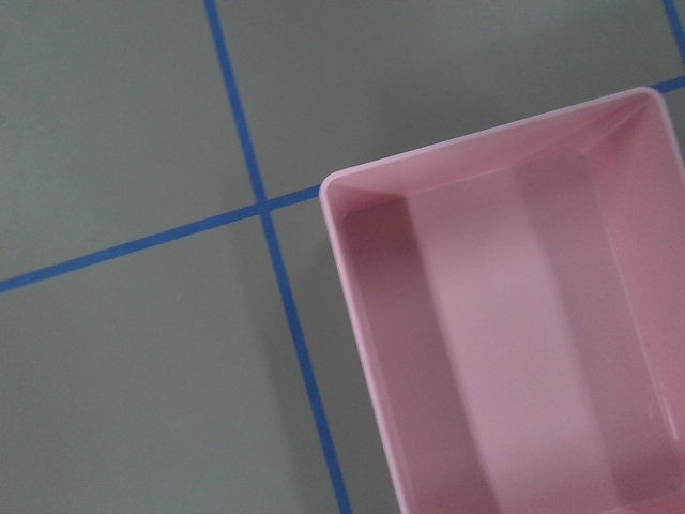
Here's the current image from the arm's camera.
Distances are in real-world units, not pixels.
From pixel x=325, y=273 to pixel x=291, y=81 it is 17.8 cm.
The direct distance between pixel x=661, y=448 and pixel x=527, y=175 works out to 25.6 cm.
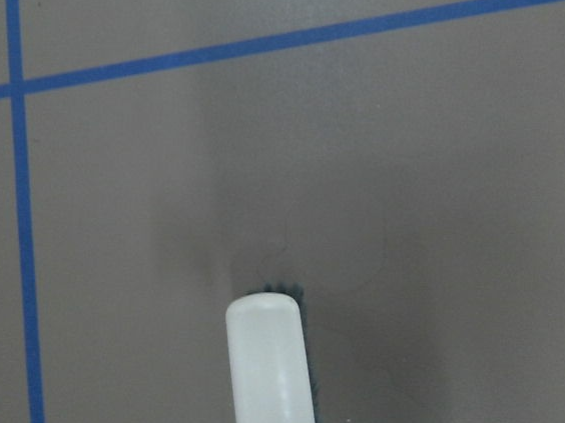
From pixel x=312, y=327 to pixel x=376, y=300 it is 4.2 cm.
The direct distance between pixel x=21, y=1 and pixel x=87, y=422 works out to 28.5 cm.
